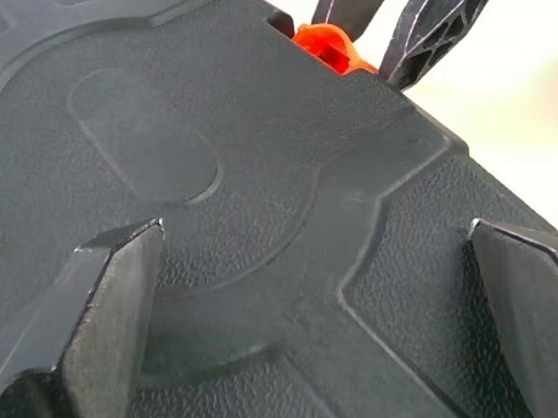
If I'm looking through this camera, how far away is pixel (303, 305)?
Depth: 3.9 in.
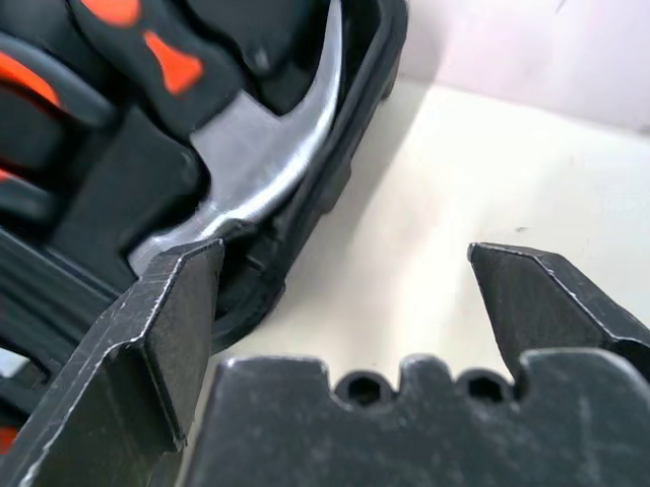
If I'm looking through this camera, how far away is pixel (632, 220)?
Depth: 4.7 in.
